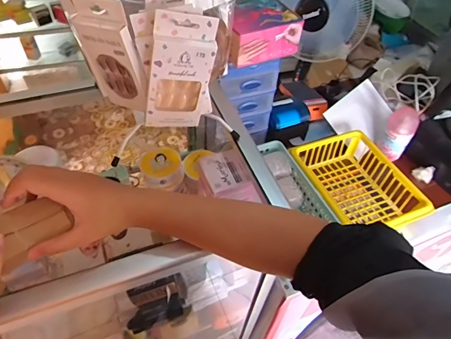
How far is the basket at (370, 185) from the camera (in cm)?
76.3
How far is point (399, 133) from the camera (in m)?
0.807
